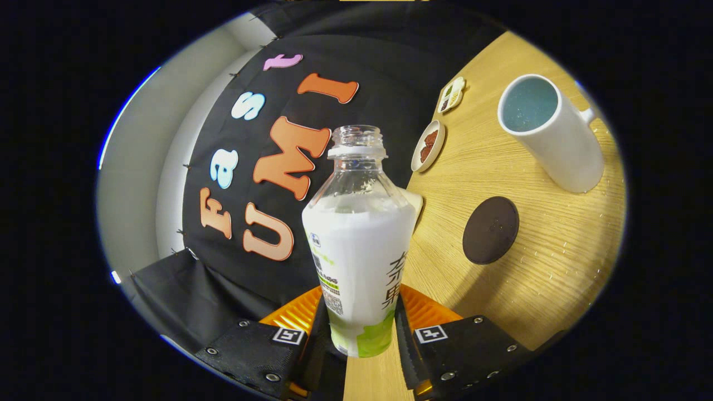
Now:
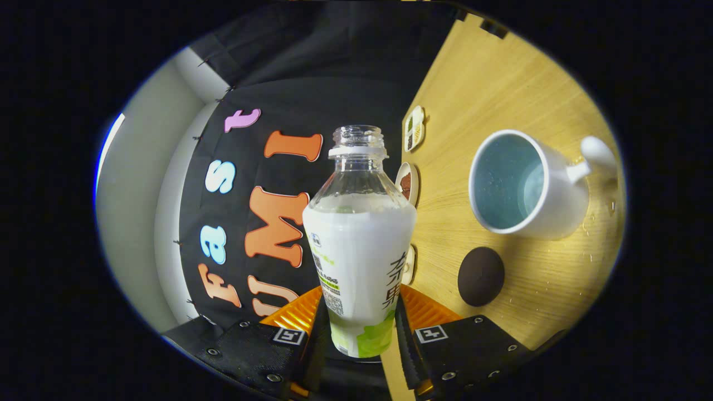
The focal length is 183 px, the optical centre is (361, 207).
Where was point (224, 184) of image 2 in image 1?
[250, 112]
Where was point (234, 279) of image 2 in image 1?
[232, 206]
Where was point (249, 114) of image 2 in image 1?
[291, 58]
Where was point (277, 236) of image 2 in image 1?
[289, 165]
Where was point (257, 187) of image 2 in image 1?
[282, 117]
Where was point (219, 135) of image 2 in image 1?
[256, 72]
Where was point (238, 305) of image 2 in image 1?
[228, 236]
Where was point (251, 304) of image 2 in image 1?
[242, 236]
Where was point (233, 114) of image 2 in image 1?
[274, 57]
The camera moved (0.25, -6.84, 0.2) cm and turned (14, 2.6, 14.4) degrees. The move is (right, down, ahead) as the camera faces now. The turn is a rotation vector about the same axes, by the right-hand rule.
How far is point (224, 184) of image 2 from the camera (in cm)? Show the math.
Same point in image 1: (250, 112)
Lens distortion: too large to triangulate
Estimated depth: about 72.4 cm
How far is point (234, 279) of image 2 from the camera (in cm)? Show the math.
Same point in image 1: (232, 206)
Lens distortion: too large to triangulate
Estimated depth: about 66.9 cm
